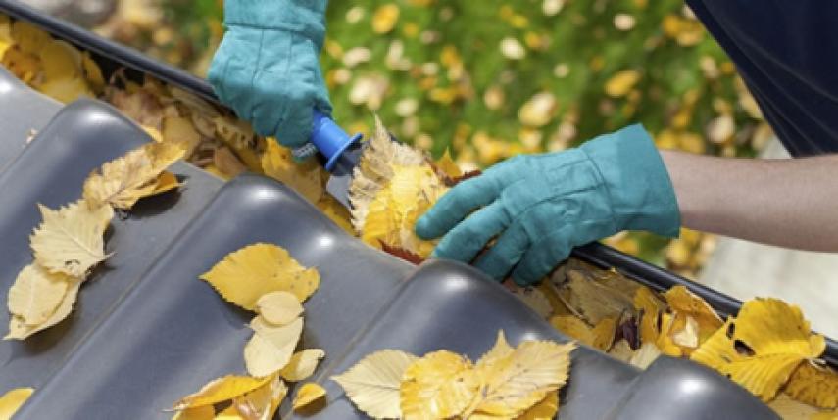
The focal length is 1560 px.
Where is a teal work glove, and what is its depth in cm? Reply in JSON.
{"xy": [555, 206], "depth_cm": 135.4}
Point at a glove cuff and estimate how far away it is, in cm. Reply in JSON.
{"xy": [636, 181], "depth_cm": 136.5}
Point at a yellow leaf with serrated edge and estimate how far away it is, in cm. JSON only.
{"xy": [761, 346], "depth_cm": 121.0}
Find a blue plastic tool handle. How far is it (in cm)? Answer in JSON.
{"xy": [330, 138], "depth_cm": 141.3}
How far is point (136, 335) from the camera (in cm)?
121.6
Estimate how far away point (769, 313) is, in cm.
120.4
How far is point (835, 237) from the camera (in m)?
1.365
